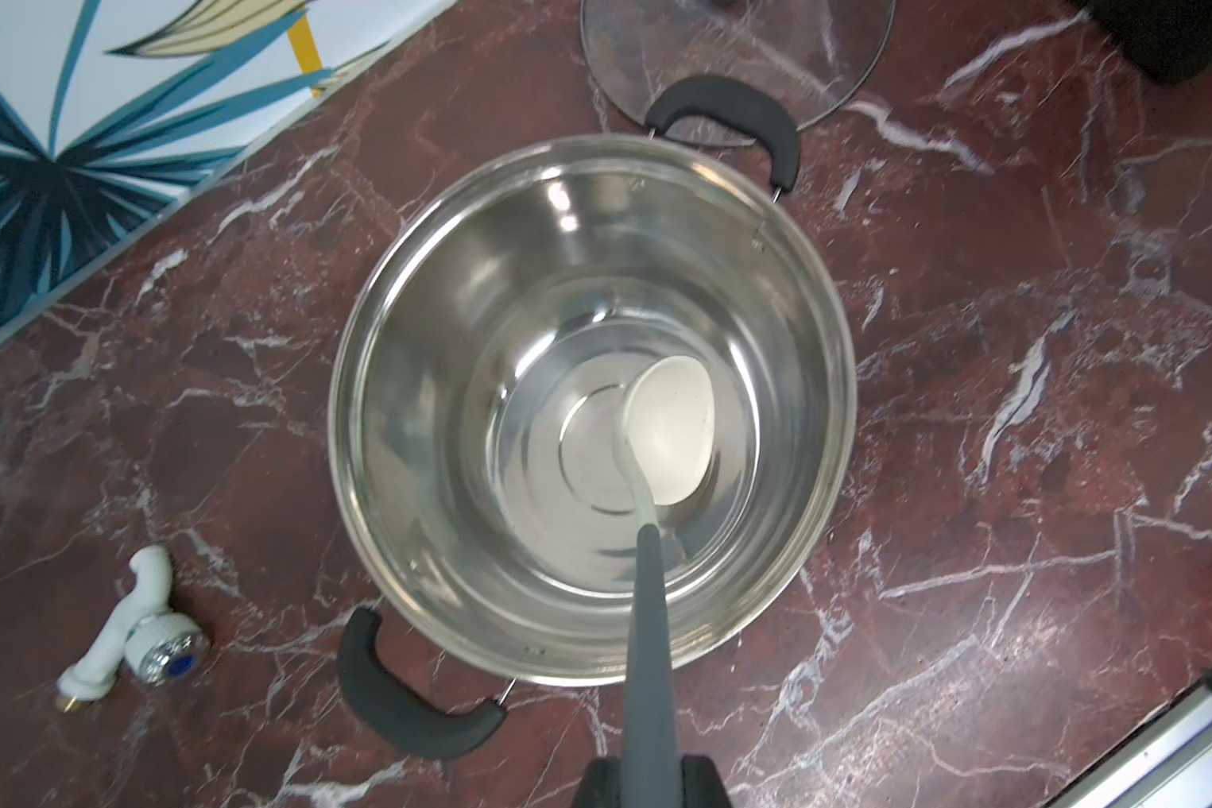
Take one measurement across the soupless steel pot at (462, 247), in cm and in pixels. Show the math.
Physical span ≈ 25.9 cm
Edge pixels: (328, 409), (855, 409)
Span in the image = 855 - 328 = 527 px
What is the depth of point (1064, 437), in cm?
34.7
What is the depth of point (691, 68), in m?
0.422
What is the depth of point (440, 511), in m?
0.312
